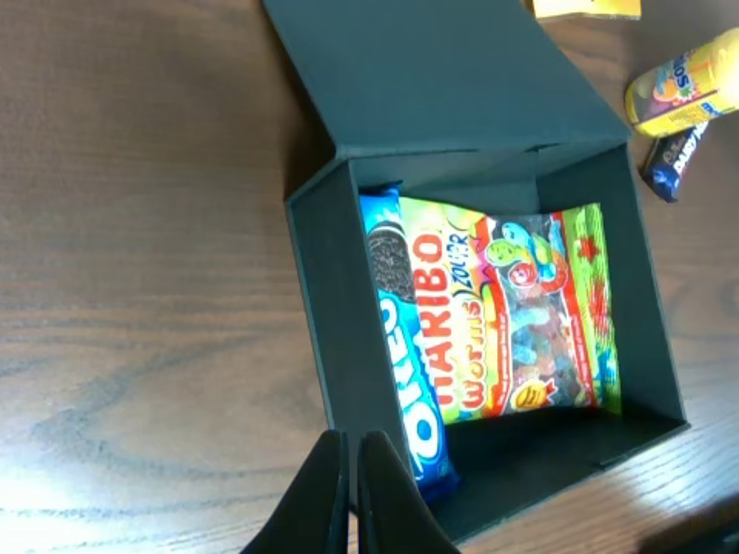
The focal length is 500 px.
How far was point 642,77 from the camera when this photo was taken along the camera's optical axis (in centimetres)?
43.0

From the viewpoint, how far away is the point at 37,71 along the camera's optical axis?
23.7 centimetres

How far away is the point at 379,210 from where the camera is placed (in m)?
0.265

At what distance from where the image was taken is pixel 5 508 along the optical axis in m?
0.213

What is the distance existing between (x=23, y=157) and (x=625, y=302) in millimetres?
352

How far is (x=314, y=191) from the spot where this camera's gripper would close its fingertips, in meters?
0.181

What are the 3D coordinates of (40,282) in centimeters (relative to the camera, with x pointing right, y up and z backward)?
(-15.5, -0.3, -22.8)

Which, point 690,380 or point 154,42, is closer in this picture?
point 154,42

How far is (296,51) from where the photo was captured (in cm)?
24.6

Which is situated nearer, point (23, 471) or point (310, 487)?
point (310, 487)

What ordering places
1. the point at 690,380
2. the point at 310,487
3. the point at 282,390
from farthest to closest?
the point at 690,380, the point at 282,390, the point at 310,487

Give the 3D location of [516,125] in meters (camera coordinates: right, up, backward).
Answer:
(0.079, 0.082, -0.272)

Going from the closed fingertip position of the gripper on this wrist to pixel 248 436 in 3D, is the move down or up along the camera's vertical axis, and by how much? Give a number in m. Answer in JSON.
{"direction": "down", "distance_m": 0.051}

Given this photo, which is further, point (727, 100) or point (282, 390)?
point (727, 100)

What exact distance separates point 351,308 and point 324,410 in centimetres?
7.6

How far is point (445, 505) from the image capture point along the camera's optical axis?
0.844 feet

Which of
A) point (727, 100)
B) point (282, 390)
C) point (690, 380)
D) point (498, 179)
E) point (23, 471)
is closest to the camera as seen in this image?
point (23, 471)

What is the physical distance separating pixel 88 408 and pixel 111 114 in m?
0.147

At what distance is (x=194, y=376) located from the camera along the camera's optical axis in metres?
0.256

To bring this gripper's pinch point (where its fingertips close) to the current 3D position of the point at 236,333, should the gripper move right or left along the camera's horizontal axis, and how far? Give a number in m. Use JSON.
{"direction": "left", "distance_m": 0.067}

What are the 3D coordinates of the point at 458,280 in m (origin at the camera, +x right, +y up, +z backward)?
(0.055, -0.002, -0.315)

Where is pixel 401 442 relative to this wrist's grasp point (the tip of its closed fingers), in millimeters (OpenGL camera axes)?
(19, -39, -127)

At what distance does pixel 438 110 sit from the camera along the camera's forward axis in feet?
0.840

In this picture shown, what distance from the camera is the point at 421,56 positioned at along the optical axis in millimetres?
278

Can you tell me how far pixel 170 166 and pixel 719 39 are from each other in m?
0.398

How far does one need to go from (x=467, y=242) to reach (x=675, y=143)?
9.68 inches

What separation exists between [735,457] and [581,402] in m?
0.238
